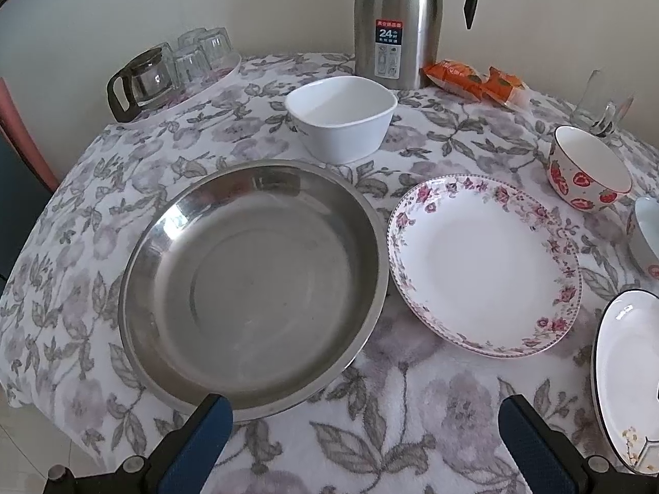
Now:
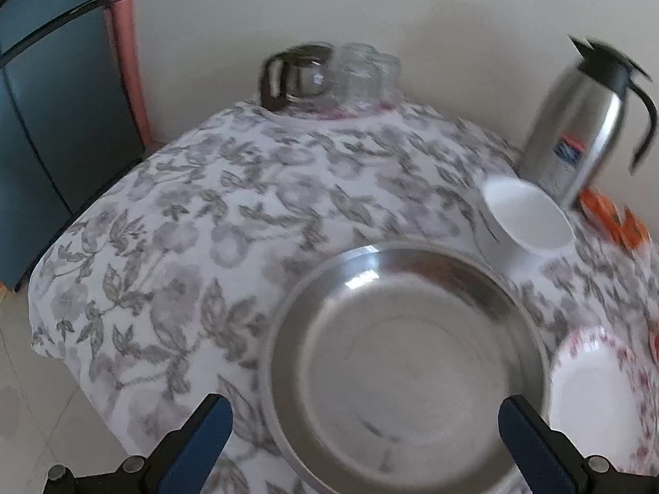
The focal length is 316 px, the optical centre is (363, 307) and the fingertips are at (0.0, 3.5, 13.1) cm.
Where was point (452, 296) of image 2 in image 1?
[278, 199]
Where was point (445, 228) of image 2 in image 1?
[275, 148]
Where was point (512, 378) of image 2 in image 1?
[348, 247]
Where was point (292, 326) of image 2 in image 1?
[141, 283]
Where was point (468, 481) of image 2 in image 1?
[324, 360]
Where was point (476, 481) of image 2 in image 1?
[330, 357]
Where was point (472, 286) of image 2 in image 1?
[292, 184]
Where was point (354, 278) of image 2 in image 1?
[185, 221]
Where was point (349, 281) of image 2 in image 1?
[182, 226]
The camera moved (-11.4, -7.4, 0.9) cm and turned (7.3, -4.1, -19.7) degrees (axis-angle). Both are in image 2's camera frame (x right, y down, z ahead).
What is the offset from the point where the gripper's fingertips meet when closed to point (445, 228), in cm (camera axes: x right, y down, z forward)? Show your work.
Same point in image 1: (275, 148)
Lens distortion: too large to triangulate
Depth by eye ≈ 34.5 cm
Right of the camera ≈ 9.4 cm
Down from the camera ≈ -9.0 cm
From the fingertips = (right, down, depth) - fingertips = (9.4, -9.0, 34.5) - (0.0, 3.5, 13.1) = (9.4, -12.5, 21.4) cm
Between the fingers? no
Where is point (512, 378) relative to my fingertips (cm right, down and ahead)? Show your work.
Same point in image 1: (348, 247)
Lens distortion: too large to triangulate
Depth by eye ≈ 26.1 cm
Right of the camera ≈ 13.7 cm
Down from the camera ≈ 6.5 cm
From the fingertips = (right, down, depth) - fingertips = (13.7, 6.5, 26.1) - (0.0, 3.5, 13.1) = (13.7, 3.0, 13.0) cm
Between the fingers? no
